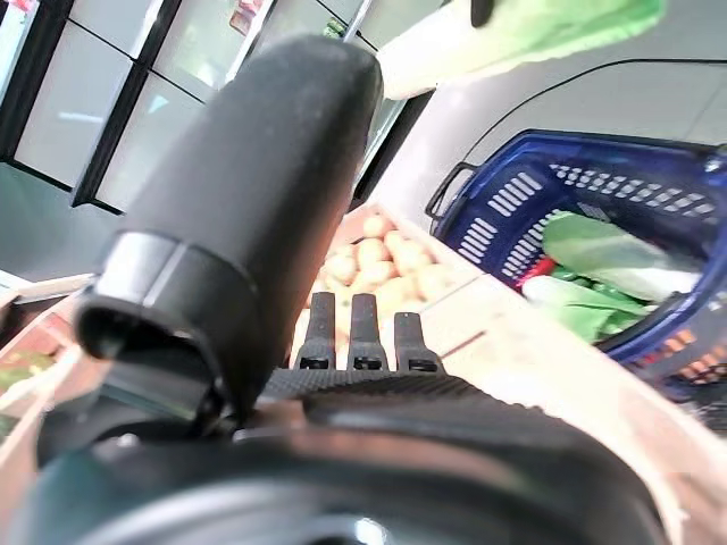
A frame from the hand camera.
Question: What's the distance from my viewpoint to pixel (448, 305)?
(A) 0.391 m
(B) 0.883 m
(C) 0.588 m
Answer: (A) 0.391 m

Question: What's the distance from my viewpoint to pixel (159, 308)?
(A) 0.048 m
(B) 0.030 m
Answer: (A) 0.048 m

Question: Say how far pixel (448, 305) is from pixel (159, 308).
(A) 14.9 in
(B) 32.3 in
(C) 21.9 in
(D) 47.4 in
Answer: (A) 14.9 in

